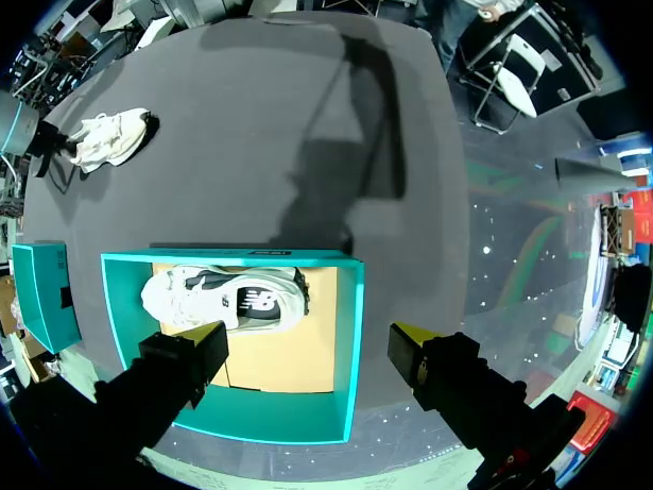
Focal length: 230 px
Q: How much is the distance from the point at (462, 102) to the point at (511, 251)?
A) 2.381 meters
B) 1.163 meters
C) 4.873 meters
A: B
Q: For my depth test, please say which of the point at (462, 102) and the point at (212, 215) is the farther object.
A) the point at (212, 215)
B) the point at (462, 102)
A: B
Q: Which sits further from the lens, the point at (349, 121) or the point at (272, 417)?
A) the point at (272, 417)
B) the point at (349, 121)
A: B
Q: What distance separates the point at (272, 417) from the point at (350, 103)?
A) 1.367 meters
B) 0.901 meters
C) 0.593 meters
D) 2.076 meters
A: C
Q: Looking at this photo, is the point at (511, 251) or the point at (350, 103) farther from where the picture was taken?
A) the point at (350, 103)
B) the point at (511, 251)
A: B
